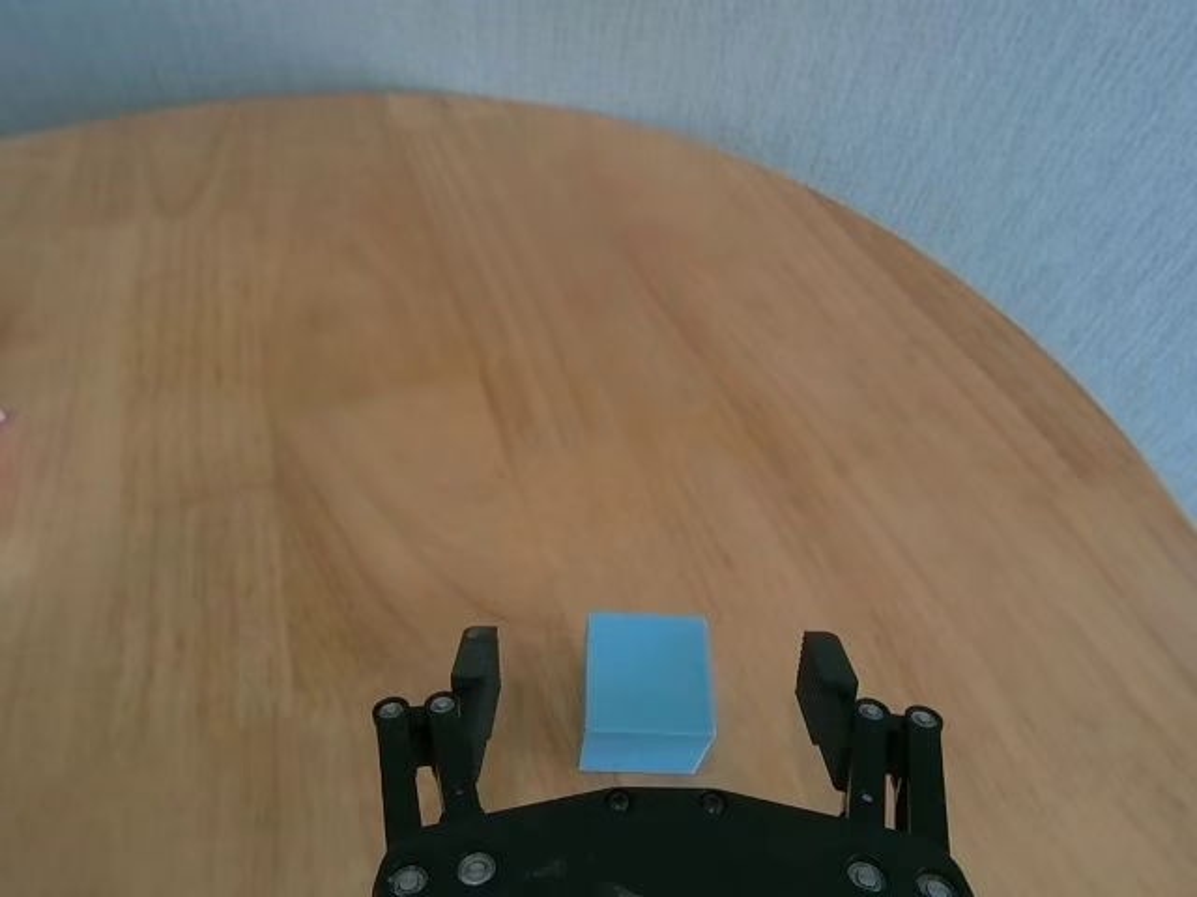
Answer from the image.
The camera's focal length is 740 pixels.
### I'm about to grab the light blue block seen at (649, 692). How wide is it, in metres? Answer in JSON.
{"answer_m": 0.030}

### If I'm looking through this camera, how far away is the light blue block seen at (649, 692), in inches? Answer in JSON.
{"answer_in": 6.8}

